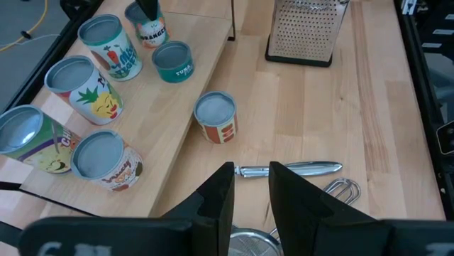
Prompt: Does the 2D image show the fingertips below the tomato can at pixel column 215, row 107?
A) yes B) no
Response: A

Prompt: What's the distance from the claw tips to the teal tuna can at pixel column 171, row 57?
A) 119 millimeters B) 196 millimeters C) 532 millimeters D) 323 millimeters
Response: D

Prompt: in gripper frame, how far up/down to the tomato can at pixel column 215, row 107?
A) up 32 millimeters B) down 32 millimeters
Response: B

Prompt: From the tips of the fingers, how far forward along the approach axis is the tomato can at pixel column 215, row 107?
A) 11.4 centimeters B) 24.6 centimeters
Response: B

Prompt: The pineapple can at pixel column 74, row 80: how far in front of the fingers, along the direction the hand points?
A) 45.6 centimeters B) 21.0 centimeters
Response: B

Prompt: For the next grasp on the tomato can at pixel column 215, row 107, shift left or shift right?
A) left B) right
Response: A

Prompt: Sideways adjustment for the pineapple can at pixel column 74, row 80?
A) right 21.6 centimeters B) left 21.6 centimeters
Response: B

